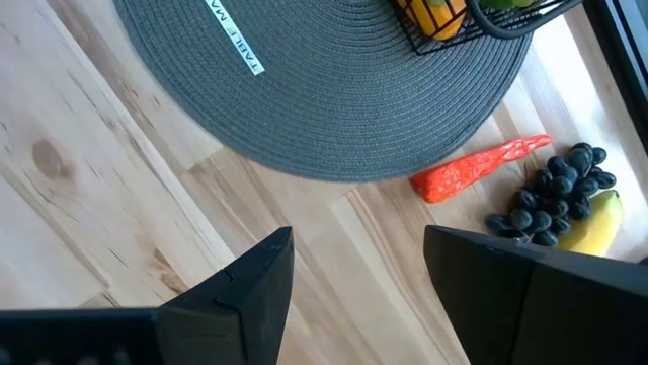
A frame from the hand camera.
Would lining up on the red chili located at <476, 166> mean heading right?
Yep
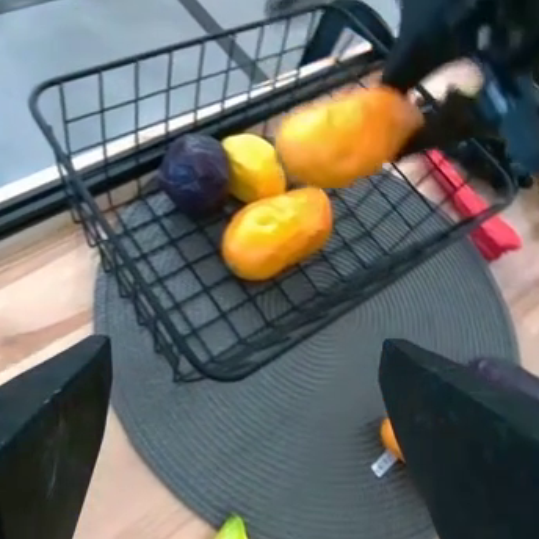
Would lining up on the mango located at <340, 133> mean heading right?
Yep
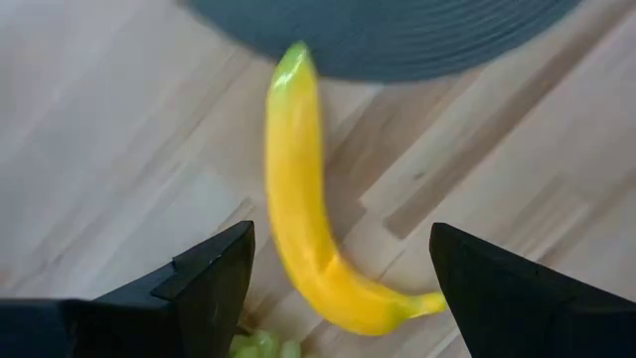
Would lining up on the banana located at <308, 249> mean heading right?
Nope
